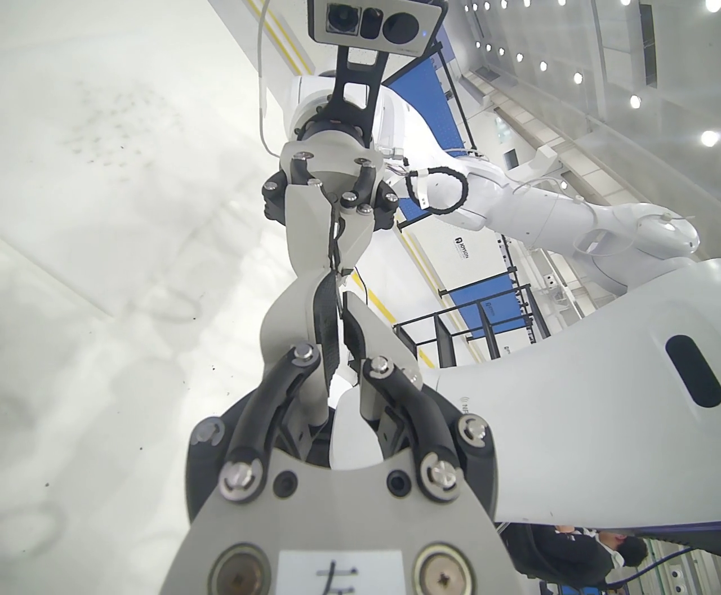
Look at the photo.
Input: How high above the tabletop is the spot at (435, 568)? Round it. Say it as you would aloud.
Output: Twenty-three centimetres
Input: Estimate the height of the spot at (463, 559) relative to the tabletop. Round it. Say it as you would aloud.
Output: Twenty-three centimetres
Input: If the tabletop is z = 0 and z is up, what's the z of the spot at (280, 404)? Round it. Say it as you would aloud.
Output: Nineteen centimetres
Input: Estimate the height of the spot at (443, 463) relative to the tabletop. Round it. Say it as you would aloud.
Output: Twenty-three centimetres
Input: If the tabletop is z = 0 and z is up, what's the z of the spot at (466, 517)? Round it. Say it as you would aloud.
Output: Twenty-three centimetres
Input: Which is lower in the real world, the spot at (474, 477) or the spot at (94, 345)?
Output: The spot at (94, 345)
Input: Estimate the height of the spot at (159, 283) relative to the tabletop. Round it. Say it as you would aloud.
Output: Zero centimetres
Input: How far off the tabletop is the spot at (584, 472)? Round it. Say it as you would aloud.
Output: Twenty-nine centimetres
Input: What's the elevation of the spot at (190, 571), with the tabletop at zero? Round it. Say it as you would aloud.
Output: Nineteen centimetres
